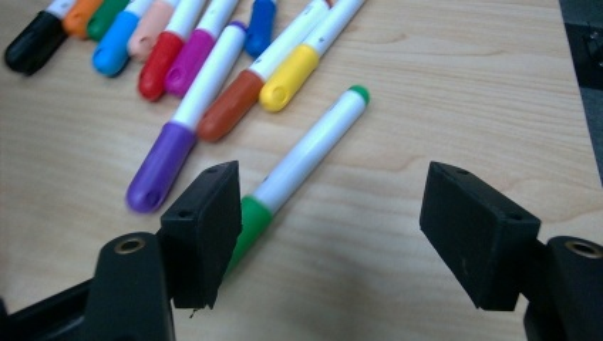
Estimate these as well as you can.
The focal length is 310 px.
Tell me how far into the scene the green-capped white marker pen near x=302, y=161 sits, measured from the camera. [centimeters] A rough figure will do.

15 centimeters

Compute the depth of the spot at x=548, y=67 in camera coordinates. [centimeters] A rough figure will do.

20 centimeters

Estimate the distance that separates the spot at x=548, y=67 and the green-capped white marker pen near x=302, y=161. [centimeters] A rough figure will do.

18 centimeters

Measure the spot at x=487, y=175 to the spot at x=425, y=125, straight line. [centimeters] A rough figure will do.

4 centimeters

What's the depth to the spot at x=158, y=83, in centimeters? A rough figure will do.

18 centimeters

the spot at x=425, y=125 or the spot at x=187, y=17 nearer to camera

The spot at x=425, y=125

